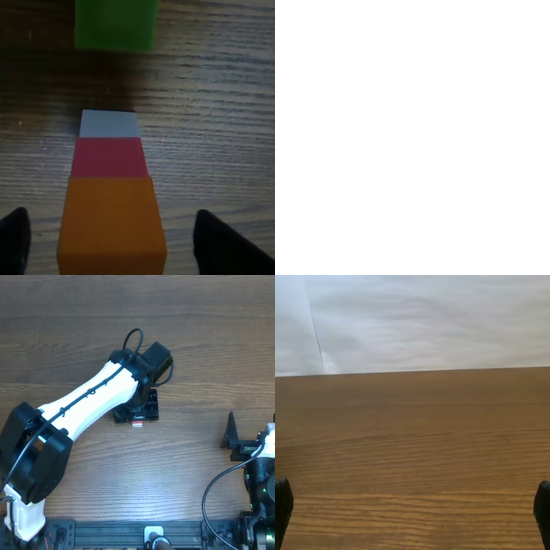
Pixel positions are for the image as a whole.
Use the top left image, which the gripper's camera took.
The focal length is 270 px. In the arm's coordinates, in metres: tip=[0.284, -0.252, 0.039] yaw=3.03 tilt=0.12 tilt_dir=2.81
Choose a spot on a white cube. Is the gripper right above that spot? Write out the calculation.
White cube: pixel (109, 124)
Spot straight below the gripper: (106, 147)
Error right in the picture ≈ 0.001 m
Error up in the picture ≈ 0.020 m
Picture right, in the arm's axes = (cos(yaw), sin(yaw)) = (cos(3.03), sin(3.03)) = (-0.994, 0.111)
Picture up, in the arm's axes = (-sin(yaw), cos(yaw)) = (-0.111, -0.994)
Move = error right × picture right + error up × picture up = 0.001 × (-0.994, 0.111) + 0.020 × (-0.111, -0.994) = (-0.003, -0.020) m
New position = tip + move = (0.284, -0.252) + (-0.003, -0.020) = (0.281, -0.272) m
Distance to move = √((-0.003)² + (-0.020)²) = 0.02022 m
Lined up (within 0.02 m)? 0.02022 ≥ 0.02, so no
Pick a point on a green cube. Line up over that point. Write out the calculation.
Green cube: pixel (117, 10)
Spot straight below the gripper: (106, 147)
Error right in the picture ≈ 0.003 m
Error up in the picture ≈ 0.068 m
Picture right, in the arm's axes = (cos(yaw), sin(yaw)) = (cos(3.03), sin(3.03)) = (-0.994, 0.111)
Picture up, in the arm's axes = (-sin(yaw), cos(yaw)) = (-0.111, -0.994)
Move = error right × picture right + error up × picture up = 0.003 × (-0.994, 0.111) + 0.068 × (-0.111, -0.994) = (-0.011, -0.067) m
New position = tip + move = (0.284, -0.252) + (-0.011, -0.067) = (0.273, -0.319) m
Distance to move = √((-0.011)² + (-0.067)²) = 0.068 m
Lined up before moving (within 0.02 m)? 0.068 ≥ 0.02, so no
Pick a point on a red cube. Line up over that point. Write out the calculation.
Red cube: pixel (109, 157)
Spot straight below the gripper: (106, 147)
Error right in the picture ≈ 0.000 m
Error up in the picture ≈ 0.022 m, after correcting for the viewing angle (in raw pixels, the point is below the landing spot)
Picture right, in the arm's axes = (cos(yaw), sin(yaw)) = (cos(3.03), sin(3.03)) = (-0.994, 0.111)
Picture up, in the arm's axes = (-sin(yaw), cos(yaw)) = (-0.111, -0.994)
Move = error right × picture right + error up × picture up = 0.000 × (-0.994, 0.111) + 0.022 × (-0.111, -0.994) = (-0.002, -0.022) m
New position = tip + move = (0.284, -0.252) + (-0.002, -0.022) = (0.282, -0.274) m
Distance to move = √((-0.002)² + (-0.022)²) = 0.022 m
Lined up before moving (within 0.02 m)? 0.022 ≥ 0.02, so no
